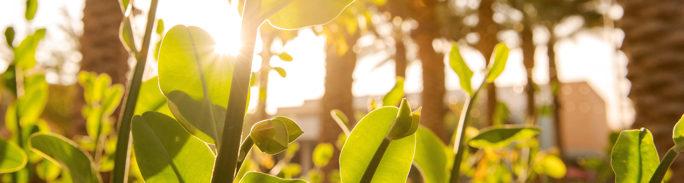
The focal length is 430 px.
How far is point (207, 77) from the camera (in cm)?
22.1
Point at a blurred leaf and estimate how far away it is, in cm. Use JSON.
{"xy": [503, 136], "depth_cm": 33.1}
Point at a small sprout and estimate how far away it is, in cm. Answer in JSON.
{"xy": [404, 122], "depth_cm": 19.9}
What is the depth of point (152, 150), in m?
0.229
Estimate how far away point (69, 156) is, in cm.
31.7
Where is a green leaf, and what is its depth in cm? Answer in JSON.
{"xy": [187, 64], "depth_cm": 21.9}
